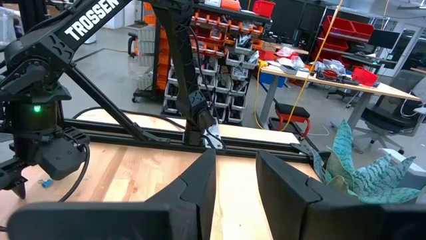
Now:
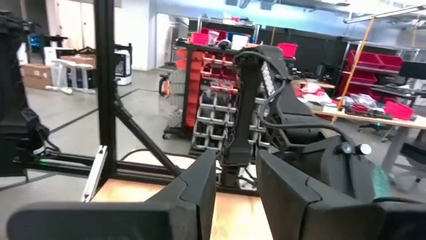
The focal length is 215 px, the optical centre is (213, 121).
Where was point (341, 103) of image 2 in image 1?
[313, 68]
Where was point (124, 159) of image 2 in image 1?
[76, 118]
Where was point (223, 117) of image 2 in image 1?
[195, 79]
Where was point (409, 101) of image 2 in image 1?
[374, 69]
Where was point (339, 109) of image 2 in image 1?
[311, 74]
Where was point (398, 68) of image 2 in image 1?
[368, 36]
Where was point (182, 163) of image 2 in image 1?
[141, 121]
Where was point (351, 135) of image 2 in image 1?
[320, 101]
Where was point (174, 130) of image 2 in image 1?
[145, 93]
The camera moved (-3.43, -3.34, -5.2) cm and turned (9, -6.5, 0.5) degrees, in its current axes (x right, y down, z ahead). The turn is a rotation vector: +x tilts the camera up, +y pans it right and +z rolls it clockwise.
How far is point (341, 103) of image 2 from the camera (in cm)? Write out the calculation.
In image 1: (313, 68)
Lens distortion: small
With the camera's turn undone = (313, 68) rotated by (-9, 6.5, -0.5) degrees = (341, 100)
Disparity in y = 100 − 103 = -3 px, too small to triangulate
Estimated depth ≈ 223.8 cm
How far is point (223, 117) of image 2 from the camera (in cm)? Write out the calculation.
In image 1: (195, 79)
Lens distortion: small
With the camera's turn undone = (195, 79) rotated by (-9, 6.5, -0.5) degrees = (219, 113)
Disparity in x = 219 − 223 = -4 px, too small to triangulate
Estimated depth ≈ 223.4 cm
